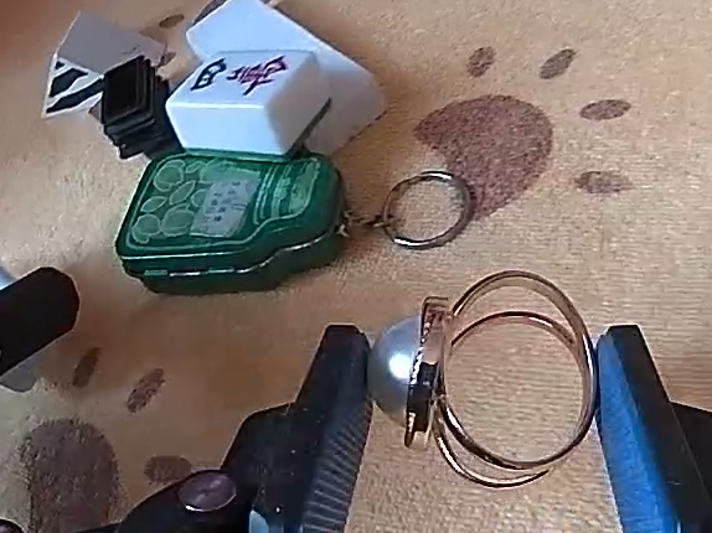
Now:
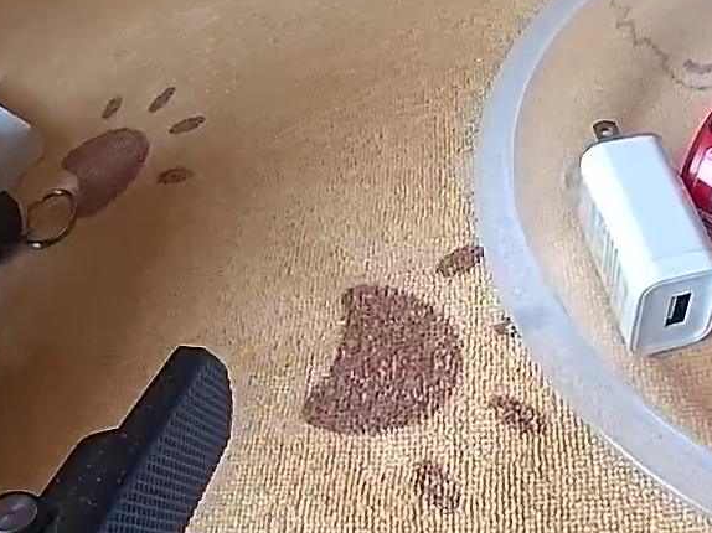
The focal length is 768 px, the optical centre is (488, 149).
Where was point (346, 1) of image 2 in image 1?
out of view
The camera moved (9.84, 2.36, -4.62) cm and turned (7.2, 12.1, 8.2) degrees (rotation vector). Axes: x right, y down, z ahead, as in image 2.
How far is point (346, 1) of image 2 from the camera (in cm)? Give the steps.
Match in image 1: out of view, so can't triangulate
Depth by eye ≈ 30.8 cm
